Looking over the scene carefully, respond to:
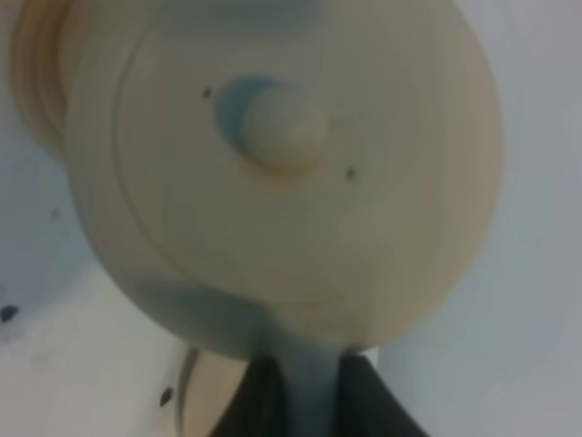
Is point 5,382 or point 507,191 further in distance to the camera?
point 507,191

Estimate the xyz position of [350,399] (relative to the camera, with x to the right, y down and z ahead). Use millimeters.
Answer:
(9, 28, 97)

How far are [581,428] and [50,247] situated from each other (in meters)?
0.462

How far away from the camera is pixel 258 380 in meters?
0.104

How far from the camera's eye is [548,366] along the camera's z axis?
0.512m

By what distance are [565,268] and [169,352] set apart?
323 mm

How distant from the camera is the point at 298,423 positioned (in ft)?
0.347

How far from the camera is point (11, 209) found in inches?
8.20

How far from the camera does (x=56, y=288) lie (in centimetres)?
23.1

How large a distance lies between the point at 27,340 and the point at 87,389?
0.043 meters

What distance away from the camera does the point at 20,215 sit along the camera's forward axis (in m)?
0.212

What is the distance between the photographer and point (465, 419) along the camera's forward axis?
0.567 m

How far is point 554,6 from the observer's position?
0.423m

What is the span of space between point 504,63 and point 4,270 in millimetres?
371

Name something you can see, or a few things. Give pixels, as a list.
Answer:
- knobbed lid (281, 132)

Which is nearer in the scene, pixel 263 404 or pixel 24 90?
pixel 263 404

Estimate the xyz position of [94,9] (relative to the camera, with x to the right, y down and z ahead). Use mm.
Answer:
(-61, -65, 195)

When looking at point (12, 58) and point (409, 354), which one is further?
point (409, 354)
